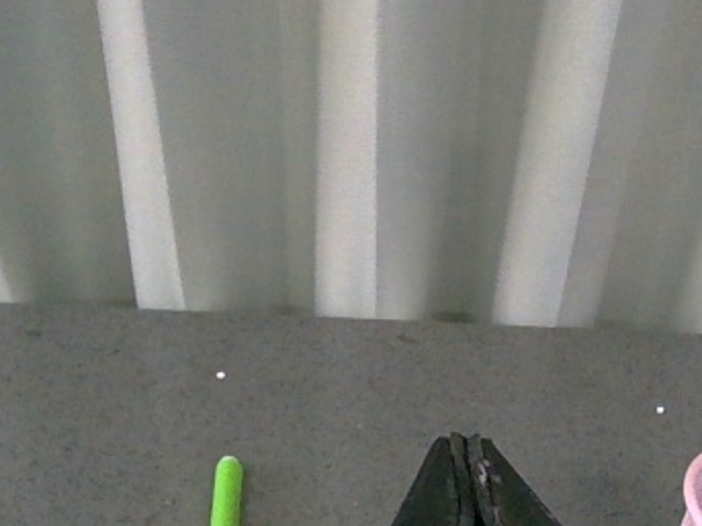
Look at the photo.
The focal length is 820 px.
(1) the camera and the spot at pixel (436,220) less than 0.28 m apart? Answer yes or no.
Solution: No.
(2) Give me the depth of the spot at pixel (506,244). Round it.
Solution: Its depth is about 0.64 m.
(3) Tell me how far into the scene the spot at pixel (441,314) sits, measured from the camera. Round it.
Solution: Somewhere near 0.68 m.
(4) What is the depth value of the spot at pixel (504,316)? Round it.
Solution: It's about 0.66 m away.
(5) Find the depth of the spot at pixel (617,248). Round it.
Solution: 0.64 m.
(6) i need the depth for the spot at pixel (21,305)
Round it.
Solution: The depth is 0.66 m.
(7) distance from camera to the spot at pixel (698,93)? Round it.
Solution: Estimated at 0.59 m.
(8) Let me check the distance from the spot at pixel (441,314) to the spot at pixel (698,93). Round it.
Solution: It comes to 0.26 m.
